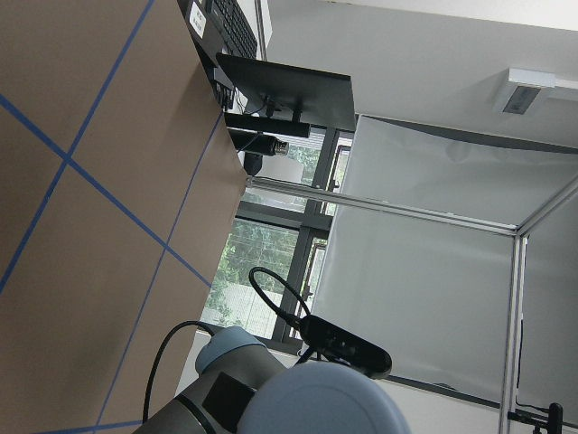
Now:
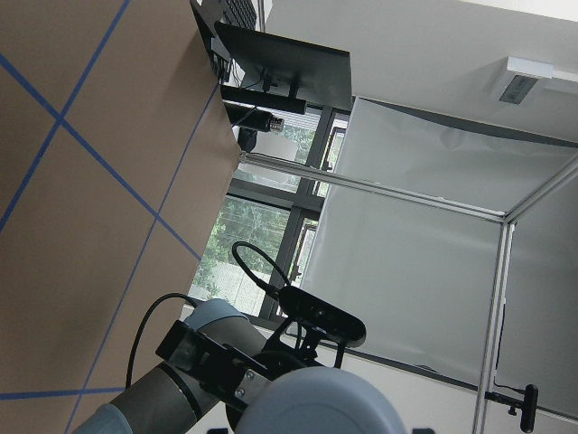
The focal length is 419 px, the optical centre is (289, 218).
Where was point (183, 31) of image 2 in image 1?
[186, 63]
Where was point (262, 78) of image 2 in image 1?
[265, 104]
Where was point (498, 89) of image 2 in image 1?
[502, 100]
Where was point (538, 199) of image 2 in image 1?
[550, 211]
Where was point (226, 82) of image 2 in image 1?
[230, 110]
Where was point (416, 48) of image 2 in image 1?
[417, 64]
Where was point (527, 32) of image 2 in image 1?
[527, 43]
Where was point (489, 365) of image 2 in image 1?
[510, 385]
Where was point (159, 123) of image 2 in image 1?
[165, 155]
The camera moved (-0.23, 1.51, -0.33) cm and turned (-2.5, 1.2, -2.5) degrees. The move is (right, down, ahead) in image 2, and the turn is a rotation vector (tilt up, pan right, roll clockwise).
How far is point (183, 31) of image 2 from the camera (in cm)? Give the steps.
Same point in image 1: (186, 63)
Lens distortion: small
Without the rotation = (186, 63) rotated by (2.5, -1.2, 2.5) degrees = (182, 36)
Parallax in y = 36 - 31 = 5 px, too small to triangulate
Depth ≈ 88.0 cm
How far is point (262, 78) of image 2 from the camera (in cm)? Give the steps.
Same point in image 1: (265, 104)
Lens distortion: small
Without the rotation = (265, 104) rotated by (2.5, -1.2, 2.5) degrees = (261, 83)
Parallax in y = 83 - 78 = 5 px, too small to triangulate
Depth ≈ 119.4 cm
